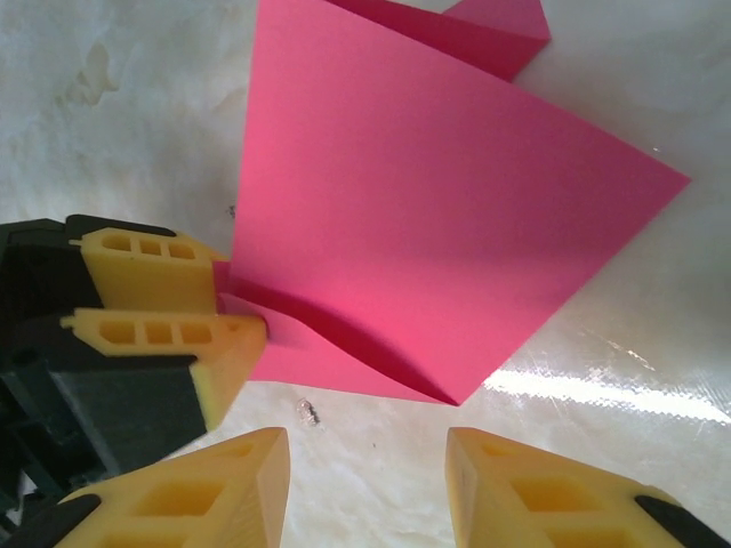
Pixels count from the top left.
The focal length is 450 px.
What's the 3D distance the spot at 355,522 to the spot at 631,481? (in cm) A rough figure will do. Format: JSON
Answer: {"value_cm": 16}
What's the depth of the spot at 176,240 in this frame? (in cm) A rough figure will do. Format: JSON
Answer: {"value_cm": 18}
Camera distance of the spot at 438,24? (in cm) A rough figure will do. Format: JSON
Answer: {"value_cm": 13}
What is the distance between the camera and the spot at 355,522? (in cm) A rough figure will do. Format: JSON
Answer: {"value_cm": 20}
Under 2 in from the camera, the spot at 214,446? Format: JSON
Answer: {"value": false}
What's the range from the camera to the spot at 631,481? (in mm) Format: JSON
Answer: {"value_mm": 67}
